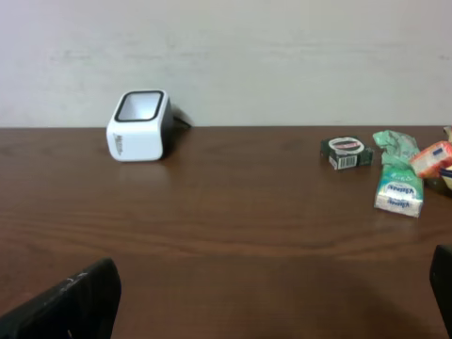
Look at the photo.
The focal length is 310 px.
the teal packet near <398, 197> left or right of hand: right
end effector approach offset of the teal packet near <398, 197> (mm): 247
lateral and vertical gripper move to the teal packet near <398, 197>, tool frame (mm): 156 to the right and 112 down
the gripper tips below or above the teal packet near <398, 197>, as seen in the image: below
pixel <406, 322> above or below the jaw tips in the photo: below
